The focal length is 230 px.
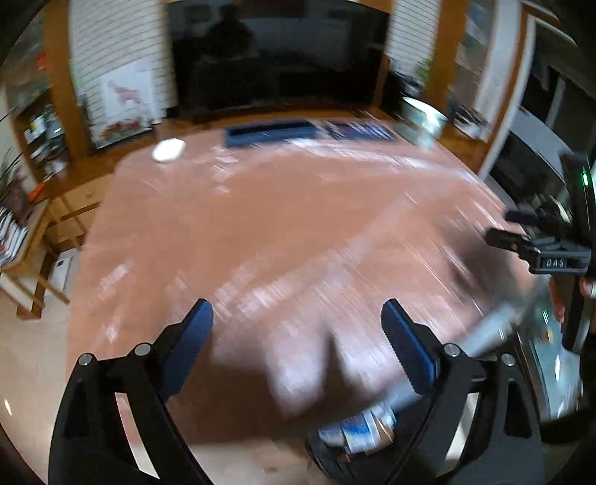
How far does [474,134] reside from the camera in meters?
1.417

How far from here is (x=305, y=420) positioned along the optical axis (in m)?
0.123

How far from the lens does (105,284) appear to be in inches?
6.70

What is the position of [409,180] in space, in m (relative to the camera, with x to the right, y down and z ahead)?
(0.171, -0.096, 0.305)

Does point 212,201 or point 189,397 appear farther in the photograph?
point 212,201

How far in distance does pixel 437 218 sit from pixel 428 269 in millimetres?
91

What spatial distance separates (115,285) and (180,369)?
0.550 ft

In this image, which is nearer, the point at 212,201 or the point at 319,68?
the point at 212,201

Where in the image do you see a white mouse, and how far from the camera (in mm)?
(168, 150), 302 mm

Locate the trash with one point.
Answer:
(358, 435)

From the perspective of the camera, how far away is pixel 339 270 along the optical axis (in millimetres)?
202

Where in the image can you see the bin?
(328, 459)

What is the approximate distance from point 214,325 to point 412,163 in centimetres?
37.7

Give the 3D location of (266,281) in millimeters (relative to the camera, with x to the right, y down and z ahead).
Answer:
(-25, 32, 191)

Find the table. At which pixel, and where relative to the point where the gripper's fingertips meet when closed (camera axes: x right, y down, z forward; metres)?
(261, 231), offset (-0.034, -0.047, 0.094)

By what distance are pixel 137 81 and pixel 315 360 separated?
168.3 centimetres

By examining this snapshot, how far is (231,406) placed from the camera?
4.94 inches

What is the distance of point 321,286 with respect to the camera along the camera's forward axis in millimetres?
191

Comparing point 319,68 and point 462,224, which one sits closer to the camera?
point 462,224

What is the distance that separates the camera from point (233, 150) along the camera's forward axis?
321 mm

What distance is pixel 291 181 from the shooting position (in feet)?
0.915
